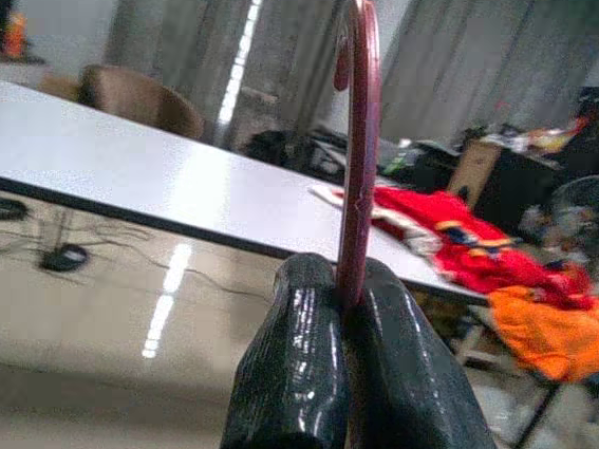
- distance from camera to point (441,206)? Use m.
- around 1.207 m
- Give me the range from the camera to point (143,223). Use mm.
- around 646 mm
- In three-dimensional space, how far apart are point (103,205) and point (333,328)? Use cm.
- around 62.8 cm
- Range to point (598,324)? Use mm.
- around 949 mm
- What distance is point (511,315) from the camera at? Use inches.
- around 34.9 in
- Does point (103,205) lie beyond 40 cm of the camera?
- yes
